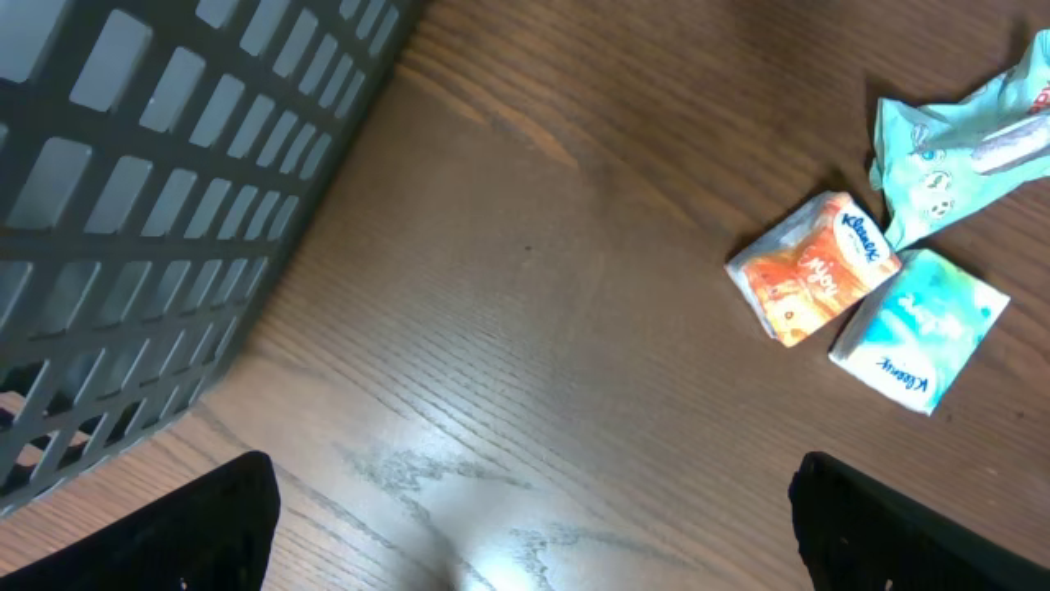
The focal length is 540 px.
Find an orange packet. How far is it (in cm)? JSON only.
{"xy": [814, 270], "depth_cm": 27.1}
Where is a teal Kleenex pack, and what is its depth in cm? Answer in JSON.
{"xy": [919, 329], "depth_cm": 27.2}
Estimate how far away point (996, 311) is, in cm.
26.9
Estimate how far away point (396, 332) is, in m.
0.321
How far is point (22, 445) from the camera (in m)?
0.171
